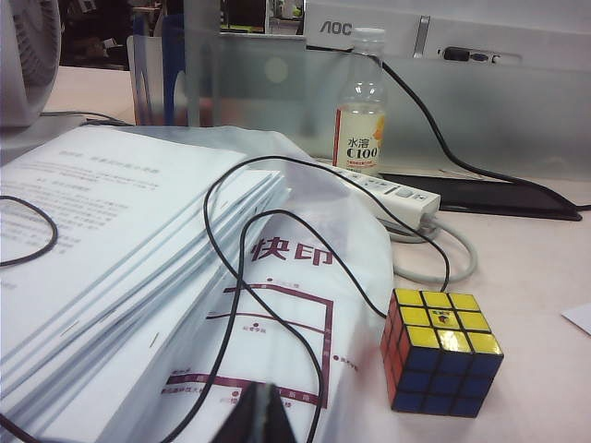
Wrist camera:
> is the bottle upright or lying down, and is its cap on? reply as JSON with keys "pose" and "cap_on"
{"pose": "upright", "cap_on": true}
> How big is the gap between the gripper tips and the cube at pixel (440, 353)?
18.3 centimetres
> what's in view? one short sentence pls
A puzzle cube, stacks of printed paper, a plastic bag with red print, a drink bottle, a power strip and some black cables.
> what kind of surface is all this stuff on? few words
a light-coloured desk
